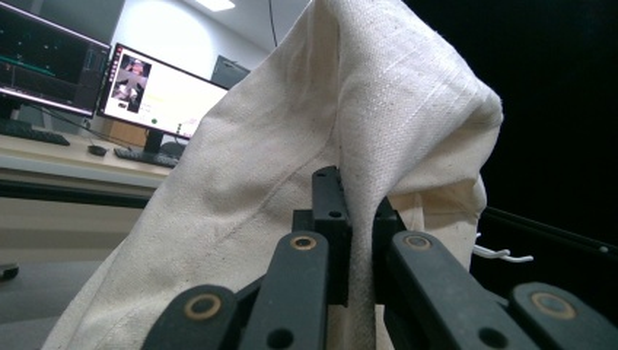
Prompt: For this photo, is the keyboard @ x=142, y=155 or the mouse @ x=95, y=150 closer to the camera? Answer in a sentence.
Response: That would be the mouse.

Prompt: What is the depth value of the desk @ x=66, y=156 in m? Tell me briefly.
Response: Close to 1.17 m.

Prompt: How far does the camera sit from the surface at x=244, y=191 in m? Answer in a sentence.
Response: It's roughly 0.16 m from the lens.

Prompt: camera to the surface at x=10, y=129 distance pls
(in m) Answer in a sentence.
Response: I'd say 1.24 m.

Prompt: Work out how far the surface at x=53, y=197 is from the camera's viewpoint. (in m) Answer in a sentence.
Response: It's about 0.90 m away.

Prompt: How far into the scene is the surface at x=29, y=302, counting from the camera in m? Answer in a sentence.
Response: It's 1.39 m away.

